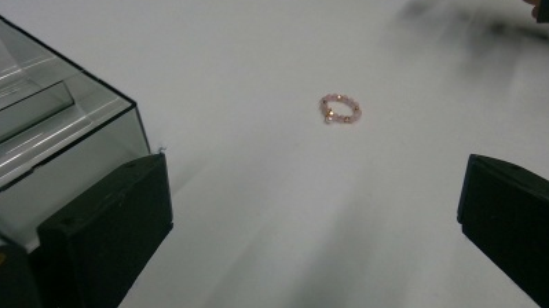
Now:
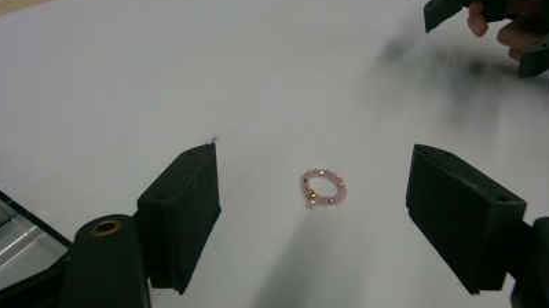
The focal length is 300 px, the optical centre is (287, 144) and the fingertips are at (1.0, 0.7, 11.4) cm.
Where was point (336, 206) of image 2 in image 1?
[351, 125]
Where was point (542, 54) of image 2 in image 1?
out of view
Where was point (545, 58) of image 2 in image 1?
out of view
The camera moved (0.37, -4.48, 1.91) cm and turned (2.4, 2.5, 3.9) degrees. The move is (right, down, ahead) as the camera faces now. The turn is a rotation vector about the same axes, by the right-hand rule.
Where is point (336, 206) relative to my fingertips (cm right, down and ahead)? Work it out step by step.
Same point in image 1: (351, 125)
Lens distortion: small
Corrected for the turn = (351, 125) rotated by (-2.4, -2.5, -3.9) degrees = (336, 134)
Shift in y = 134 - 206 = -72 px
Pixels from centre = 134 - 144 = -10 px
Depth = (focal length * move down - pixels from centre * move ahead) / shift = (300 * (-4.48) - (-10) * 1.91) / (-72) = (-1344 - (-19.1)) / (-72) = -1324.9 / (-72) = 18.4 cm
Right of the camera = (x - centre x) * depth / focal length = (336 - 287) * 18.4 / 300 = 3.0 cm
Down from the camera = (y - centre y) * depth / focal length = (206 - 144) * 18.4 / 300 = 3.8 cm
Offset = (right, down, depth) - fingertips = (3.0, 3.8, 18.4) - (1.0, 0.7, 11.4) = (2.0, 3.1, 7.0) cm
Between the fingers? no
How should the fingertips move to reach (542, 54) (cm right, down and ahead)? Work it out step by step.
Same point in image 1: out of view, so can't triangulate
Estimated depth ~ 19.3 cm
Right of the camera ~ 16.6 cm
Down from the camera ~ -5.9 cm
Offset = (right, down, depth) - fingertips = (16.6, -5.9, 19.3) - (1.0, 0.7, 11.4) = (15.6, -6.6, 7.9) cm
Between the fingers? no
